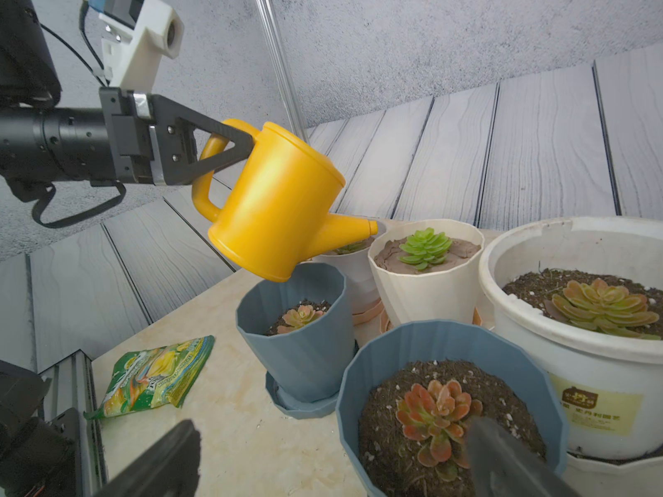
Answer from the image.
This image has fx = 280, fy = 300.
Is the large round white pot near (x=557, y=352) nearer the camera than the cream faceted pot near (x=425, y=293), or is it the reverse?

large round white pot

Using depth, how far is the cream faceted pot near (x=425, y=293) from the surface at (x=654, y=235) (cm)? Just the number.

19.0

What is the distance between the camera and the surface at (x=444, y=462) (cm)? Just the number.

16.3

Compare the surface at (x=453, y=249) with the surface at (x=358, y=297): which one is closer to the camera?

surface at (x=453, y=249)

Camera distance of the surface at (x=654, y=235) (cm)? Just the number.

22.9

What distance separates the surface at (x=228, y=436) from the camera (cm)? Just the number.

33.0

Check whether the distance from the camera to the surface at (x=6, y=109) is below 40cm. Answer yes or no.

Yes.

